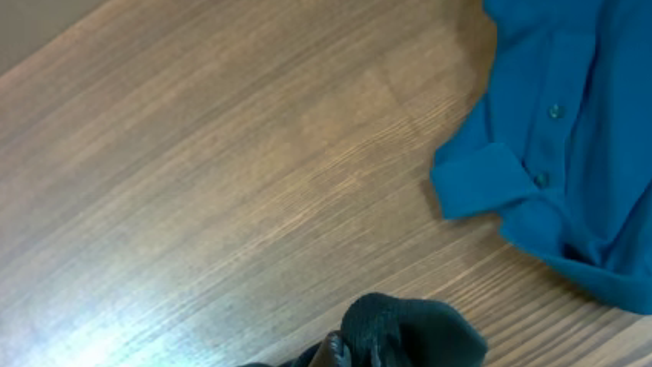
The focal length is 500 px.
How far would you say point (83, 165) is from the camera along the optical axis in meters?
0.578

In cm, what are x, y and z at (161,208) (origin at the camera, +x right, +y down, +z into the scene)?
(-16.9, 2.5, 53.3)

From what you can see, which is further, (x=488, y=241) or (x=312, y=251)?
(x=312, y=251)

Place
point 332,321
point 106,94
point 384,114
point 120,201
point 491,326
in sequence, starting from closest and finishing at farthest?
point 491,326
point 332,321
point 384,114
point 120,201
point 106,94

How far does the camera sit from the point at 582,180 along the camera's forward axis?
0.378 metres

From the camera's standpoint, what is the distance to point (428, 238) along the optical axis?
44.4cm

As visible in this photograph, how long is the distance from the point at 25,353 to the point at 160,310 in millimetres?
157

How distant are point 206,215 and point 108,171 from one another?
13.6 centimetres

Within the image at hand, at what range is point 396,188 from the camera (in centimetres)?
46.5

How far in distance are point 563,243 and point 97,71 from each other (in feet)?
1.776

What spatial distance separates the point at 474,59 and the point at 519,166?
131 millimetres

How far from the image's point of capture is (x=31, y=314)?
54.7cm

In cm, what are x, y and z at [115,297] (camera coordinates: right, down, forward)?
(-21.0, 11.4, 52.3)

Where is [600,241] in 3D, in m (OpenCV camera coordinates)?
(0.204, 0.043, 0.353)

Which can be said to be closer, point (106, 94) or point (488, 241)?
point (488, 241)

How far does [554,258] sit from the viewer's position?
35.2 centimetres

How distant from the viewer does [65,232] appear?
1.839 ft

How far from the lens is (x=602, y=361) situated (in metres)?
0.379

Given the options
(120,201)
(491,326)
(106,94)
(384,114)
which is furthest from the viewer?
(106,94)

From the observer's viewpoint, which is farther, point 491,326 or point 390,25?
point 390,25

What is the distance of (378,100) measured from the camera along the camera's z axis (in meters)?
0.492

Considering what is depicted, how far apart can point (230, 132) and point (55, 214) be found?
218 mm

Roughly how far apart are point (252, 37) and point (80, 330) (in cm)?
35.2
